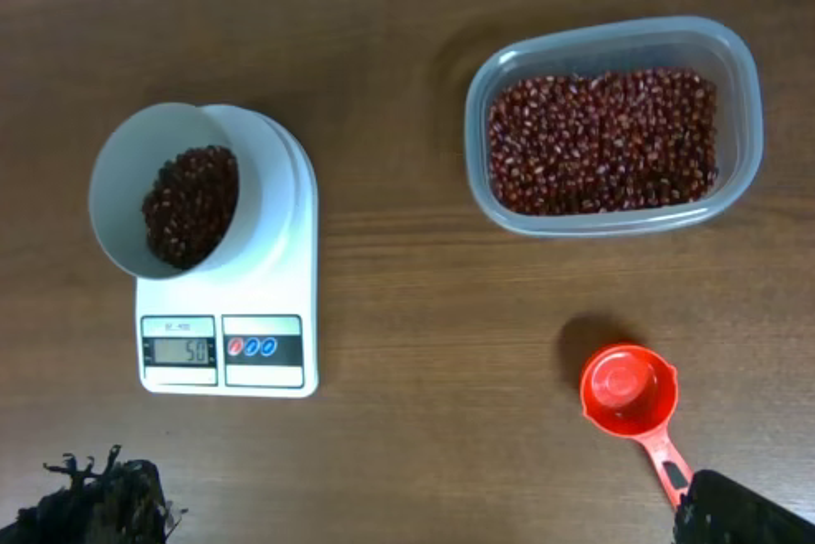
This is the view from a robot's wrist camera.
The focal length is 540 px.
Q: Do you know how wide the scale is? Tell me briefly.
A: It measures about 14.2 centimeters.
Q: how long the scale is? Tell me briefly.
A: Estimated 21.4 centimeters.
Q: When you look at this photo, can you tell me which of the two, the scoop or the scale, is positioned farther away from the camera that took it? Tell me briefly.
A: The scale is further away.
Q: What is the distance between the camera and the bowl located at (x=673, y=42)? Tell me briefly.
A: 30.7 centimeters from the camera.
